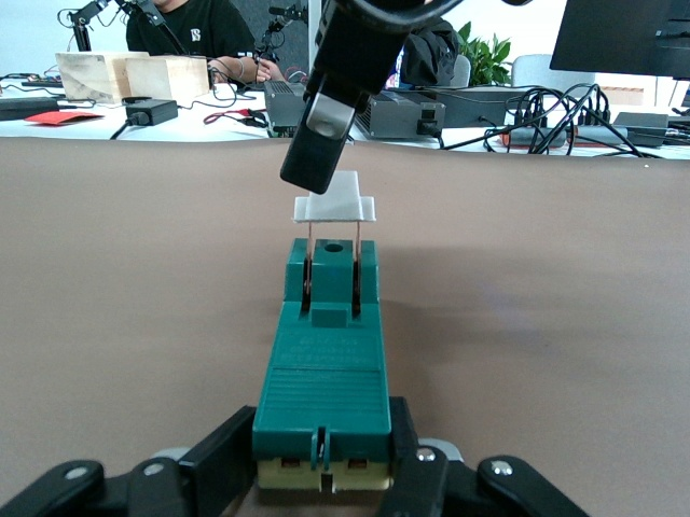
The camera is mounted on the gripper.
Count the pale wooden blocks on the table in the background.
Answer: Two blocks.
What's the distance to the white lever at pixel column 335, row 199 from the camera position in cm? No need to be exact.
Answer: 20 centimetres
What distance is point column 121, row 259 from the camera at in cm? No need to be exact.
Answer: 28 centimetres
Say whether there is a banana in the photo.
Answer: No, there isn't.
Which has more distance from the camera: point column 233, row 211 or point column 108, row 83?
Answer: point column 108, row 83
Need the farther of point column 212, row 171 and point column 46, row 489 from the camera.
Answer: point column 212, row 171
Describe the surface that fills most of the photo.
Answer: It is a plain brown tabletop or covering.
